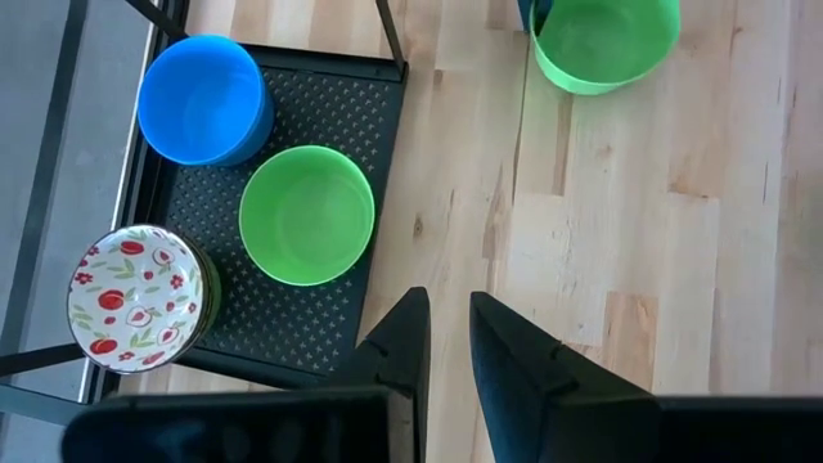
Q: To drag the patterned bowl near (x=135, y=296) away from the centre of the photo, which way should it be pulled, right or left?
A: left
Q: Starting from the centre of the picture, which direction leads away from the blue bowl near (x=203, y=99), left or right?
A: right
